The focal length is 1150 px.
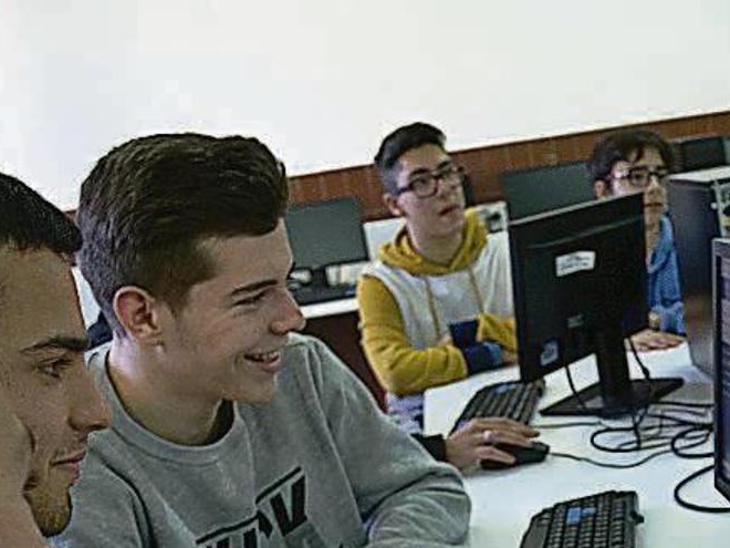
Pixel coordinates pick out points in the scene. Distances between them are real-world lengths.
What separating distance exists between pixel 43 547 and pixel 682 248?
1.77 m

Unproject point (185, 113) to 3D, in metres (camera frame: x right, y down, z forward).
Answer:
(-0.78, -0.70, 5.04)

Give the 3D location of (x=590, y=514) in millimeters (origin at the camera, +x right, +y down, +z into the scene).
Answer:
(303, 323, 1546)

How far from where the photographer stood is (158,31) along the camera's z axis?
4996 millimetres

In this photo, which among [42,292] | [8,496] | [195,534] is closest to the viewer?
[8,496]

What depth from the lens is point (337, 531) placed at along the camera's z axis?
1.61 meters

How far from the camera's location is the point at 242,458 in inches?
59.6

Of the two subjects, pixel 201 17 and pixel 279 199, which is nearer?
pixel 279 199

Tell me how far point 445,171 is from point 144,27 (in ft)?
8.29

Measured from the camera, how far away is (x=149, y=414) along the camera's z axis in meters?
1.45

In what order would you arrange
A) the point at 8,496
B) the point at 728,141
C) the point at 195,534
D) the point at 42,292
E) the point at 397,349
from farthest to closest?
the point at 728,141 → the point at 397,349 → the point at 195,534 → the point at 42,292 → the point at 8,496

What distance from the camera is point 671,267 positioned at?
2647 mm

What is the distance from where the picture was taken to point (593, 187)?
3292 mm

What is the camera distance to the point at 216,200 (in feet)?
4.66

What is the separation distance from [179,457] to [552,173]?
3296 mm

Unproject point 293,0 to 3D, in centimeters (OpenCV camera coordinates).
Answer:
(-31, -118, 496)

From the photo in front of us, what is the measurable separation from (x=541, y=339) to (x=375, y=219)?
118 inches

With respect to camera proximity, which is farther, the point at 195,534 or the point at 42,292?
the point at 195,534

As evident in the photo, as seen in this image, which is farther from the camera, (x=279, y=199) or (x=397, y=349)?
(x=397, y=349)

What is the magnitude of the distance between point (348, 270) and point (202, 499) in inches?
126

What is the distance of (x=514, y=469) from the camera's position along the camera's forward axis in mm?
1867

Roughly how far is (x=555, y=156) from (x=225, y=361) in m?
3.73

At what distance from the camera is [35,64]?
502cm
